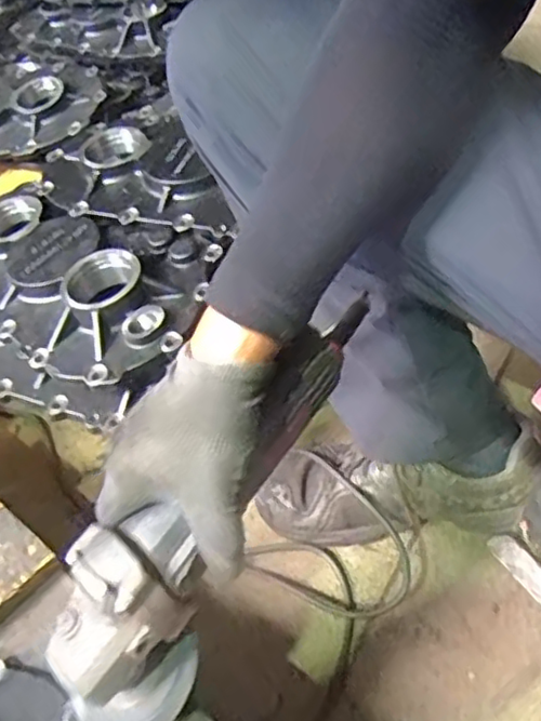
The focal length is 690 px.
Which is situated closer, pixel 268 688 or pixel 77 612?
pixel 77 612

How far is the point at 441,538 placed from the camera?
700 millimetres

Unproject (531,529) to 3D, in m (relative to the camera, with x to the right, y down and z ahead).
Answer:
(0.191, 0.123, 0.519)

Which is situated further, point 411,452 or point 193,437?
point 411,452

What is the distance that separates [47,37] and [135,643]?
1.218m

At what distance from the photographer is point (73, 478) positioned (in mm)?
807

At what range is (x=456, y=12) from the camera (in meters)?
0.369

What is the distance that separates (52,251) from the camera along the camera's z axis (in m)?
0.785

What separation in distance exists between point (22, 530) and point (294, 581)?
26.3 cm

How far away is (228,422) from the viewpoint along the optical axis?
391mm

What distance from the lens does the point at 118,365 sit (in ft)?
2.222

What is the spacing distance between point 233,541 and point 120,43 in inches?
42.46

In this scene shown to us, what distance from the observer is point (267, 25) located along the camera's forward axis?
1.578 ft

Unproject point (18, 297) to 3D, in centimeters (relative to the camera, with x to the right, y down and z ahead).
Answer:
(-28.4, -7.1, 77.3)

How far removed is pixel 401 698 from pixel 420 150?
449mm

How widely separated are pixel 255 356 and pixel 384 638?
364 millimetres

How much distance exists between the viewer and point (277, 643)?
0.641 meters

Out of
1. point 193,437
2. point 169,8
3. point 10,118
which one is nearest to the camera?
point 193,437

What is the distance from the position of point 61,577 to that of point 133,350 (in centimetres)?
22.4

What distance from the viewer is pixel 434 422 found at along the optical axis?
0.609 meters

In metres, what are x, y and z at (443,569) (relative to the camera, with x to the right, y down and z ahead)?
(0.165, 0.200, 0.678)

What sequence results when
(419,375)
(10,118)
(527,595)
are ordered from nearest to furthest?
1. (419,375)
2. (527,595)
3. (10,118)
